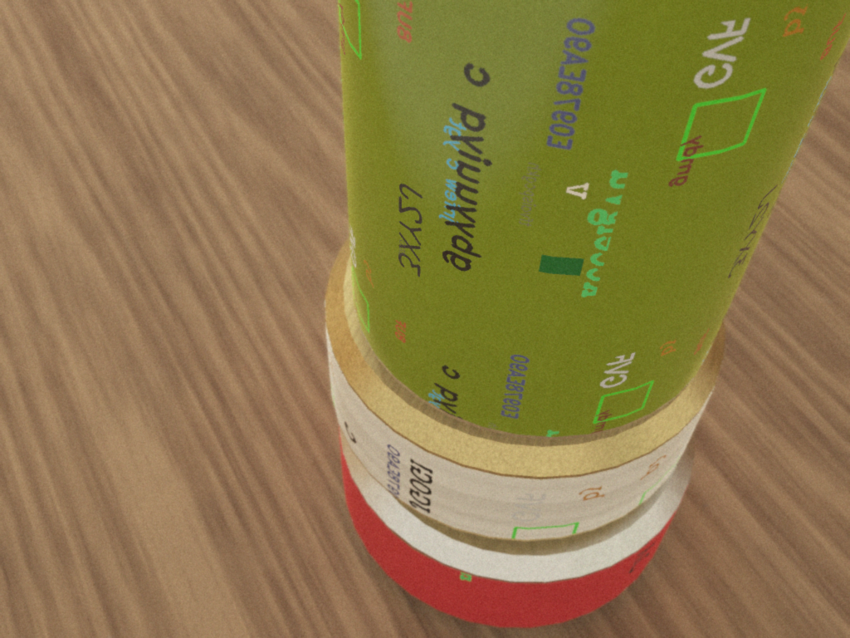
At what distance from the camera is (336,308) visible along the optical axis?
0.626ft

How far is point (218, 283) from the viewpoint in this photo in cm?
28.4

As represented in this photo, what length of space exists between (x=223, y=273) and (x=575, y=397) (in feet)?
0.527

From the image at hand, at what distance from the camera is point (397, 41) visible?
0.116 m

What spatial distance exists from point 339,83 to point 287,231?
79 millimetres

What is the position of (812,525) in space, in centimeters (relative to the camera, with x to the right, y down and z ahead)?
(10.0, 5.3, 23.8)

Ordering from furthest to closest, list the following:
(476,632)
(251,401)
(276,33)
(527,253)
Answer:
(276,33) → (251,401) → (476,632) → (527,253)

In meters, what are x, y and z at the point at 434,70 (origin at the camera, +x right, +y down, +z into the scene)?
(0.001, -0.031, 0.114)

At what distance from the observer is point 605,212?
0.399 feet

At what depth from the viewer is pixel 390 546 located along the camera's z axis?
20.8 cm

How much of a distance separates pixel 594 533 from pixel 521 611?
2.7 centimetres

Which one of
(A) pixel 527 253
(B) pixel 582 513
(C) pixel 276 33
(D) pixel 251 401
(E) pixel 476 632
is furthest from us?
(C) pixel 276 33

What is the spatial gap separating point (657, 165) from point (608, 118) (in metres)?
0.011

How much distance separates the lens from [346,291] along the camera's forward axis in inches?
7.55

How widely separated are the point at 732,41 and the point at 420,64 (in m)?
0.037

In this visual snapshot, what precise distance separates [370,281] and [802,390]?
0.160 m

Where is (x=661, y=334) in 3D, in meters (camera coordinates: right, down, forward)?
(0.038, 0.002, 0.147)

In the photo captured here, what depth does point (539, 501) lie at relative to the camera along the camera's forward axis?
177mm

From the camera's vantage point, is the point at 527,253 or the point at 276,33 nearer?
the point at 527,253

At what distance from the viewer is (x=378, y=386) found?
178 millimetres

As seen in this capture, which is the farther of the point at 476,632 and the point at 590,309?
the point at 476,632

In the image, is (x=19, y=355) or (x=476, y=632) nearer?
(x=476, y=632)

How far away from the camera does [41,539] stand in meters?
0.230
